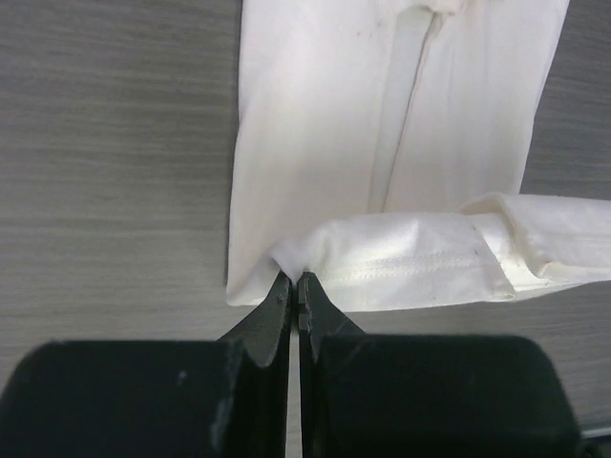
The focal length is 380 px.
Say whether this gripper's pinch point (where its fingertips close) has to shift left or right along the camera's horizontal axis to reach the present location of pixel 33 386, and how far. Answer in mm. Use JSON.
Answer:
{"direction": "left", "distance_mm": 19}

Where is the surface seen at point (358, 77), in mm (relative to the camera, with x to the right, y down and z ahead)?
(38, -111, 270)

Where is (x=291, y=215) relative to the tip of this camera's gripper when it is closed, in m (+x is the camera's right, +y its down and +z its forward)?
(-0.008, -0.030, 0.138)

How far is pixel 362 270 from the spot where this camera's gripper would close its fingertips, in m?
0.028

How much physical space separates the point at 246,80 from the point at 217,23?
0.039m

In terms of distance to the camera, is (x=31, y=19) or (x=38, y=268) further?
(x=38, y=268)

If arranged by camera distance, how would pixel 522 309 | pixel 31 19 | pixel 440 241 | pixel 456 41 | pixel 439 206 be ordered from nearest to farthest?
pixel 440 241 → pixel 31 19 → pixel 456 41 → pixel 439 206 → pixel 522 309

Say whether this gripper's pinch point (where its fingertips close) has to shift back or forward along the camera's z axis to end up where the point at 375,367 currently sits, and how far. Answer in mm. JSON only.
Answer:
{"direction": "back", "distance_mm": 117}

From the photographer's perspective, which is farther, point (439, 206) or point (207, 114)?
point (439, 206)

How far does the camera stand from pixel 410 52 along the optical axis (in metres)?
0.273

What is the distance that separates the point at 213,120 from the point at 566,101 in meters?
0.297

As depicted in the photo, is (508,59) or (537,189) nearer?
(508,59)

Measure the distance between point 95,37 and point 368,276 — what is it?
0.218 meters

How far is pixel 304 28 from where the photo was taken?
0.826 feet

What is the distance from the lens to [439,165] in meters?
0.306

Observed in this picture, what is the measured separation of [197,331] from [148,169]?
130 mm

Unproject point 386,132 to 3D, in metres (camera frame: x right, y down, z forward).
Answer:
(0.061, -0.076, 0.287)

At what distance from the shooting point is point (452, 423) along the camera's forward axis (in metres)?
0.030

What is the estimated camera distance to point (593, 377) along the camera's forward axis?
1.400 ft

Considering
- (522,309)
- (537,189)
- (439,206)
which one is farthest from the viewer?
(522,309)

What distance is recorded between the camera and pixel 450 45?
279 millimetres

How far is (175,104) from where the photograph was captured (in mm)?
247

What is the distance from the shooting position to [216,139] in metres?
0.259

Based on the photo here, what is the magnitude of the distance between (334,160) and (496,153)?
5.68 inches

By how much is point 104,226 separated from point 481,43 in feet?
1.013

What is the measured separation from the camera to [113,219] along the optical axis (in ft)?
0.843

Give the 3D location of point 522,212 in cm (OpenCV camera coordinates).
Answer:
(10.6, -0.9, 18.2)
